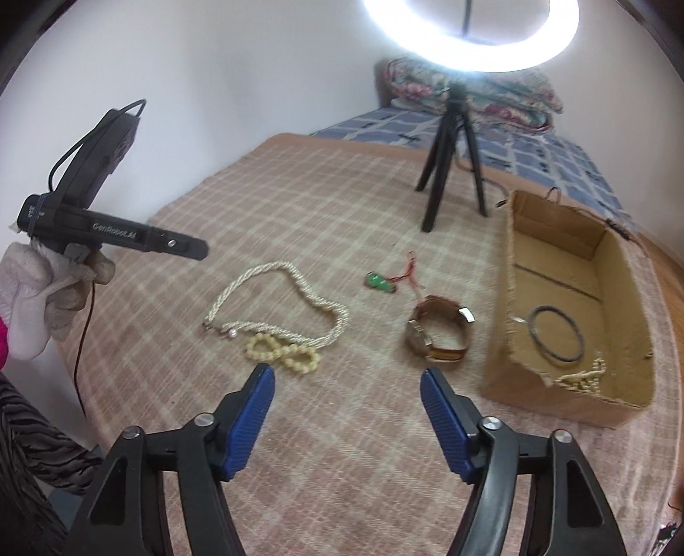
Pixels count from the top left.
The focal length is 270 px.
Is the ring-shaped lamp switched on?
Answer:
Yes, the ring-shaped lamp is glowing brightly.
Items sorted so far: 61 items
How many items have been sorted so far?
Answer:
61 items
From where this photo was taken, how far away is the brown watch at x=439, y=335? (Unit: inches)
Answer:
About 8.8 inches
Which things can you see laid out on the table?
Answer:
I can see a twisted beaded necklace, a small beaded loop, a green pendant on a red cord, a watch, an open cardboard box and a ring light on a tripod.
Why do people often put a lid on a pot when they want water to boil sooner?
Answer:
A lid traps heat and steam, so the water warms up faster.
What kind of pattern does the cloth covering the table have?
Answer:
It has a checked pattern of pale crossing lines.
